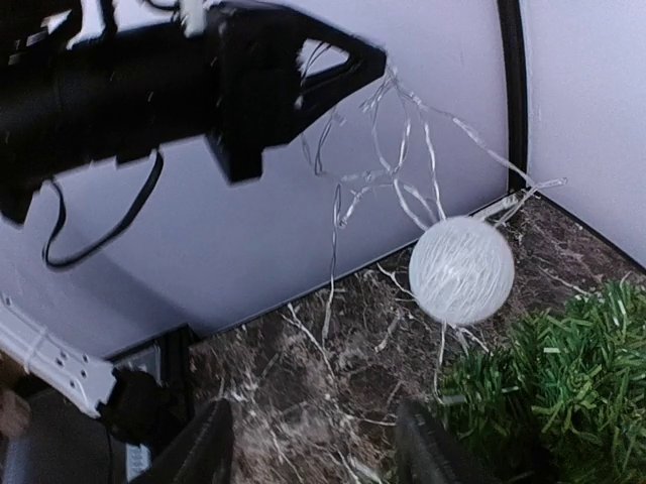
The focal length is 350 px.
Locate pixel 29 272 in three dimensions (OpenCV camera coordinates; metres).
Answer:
(-0.472, 0.050, 0.439)

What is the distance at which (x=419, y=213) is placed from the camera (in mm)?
620

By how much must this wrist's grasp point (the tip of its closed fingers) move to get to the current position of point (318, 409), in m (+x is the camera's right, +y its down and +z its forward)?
(0.005, 0.160, 0.310)

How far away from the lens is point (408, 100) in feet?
1.610

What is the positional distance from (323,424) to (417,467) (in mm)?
371

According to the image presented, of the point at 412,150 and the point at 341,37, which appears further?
the point at 412,150

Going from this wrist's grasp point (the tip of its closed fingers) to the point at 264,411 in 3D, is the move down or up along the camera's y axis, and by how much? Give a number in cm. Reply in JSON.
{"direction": "down", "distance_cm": 17.3}

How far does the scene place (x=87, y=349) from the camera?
552 mm

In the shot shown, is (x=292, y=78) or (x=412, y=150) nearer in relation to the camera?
(x=292, y=78)

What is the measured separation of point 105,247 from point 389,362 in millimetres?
446

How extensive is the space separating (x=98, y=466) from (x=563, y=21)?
1.001 m

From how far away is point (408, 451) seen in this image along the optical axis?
73mm

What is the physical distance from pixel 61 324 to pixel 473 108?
2.764ft

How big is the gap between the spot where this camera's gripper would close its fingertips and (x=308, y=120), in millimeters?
127

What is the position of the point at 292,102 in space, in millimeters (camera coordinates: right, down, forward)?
(-8, -52, 120)

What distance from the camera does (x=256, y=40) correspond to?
9.4 centimetres

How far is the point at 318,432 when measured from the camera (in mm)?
380

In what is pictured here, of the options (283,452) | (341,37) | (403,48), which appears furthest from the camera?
(403,48)

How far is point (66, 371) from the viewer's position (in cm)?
29.0

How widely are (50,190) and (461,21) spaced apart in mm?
672

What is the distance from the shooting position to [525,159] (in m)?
0.600

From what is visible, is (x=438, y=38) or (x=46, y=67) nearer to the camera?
(x=46, y=67)

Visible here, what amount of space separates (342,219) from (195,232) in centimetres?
23.9

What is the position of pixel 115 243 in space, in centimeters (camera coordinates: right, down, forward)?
(-30.2, 0.1, 46.8)

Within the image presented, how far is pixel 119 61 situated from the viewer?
0.100 metres

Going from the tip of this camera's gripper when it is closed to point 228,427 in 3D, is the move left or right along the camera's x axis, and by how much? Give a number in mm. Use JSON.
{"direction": "left", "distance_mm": 22}

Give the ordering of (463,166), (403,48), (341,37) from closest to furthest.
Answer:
1. (341,37)
2. (403,48)
3. (463,166)
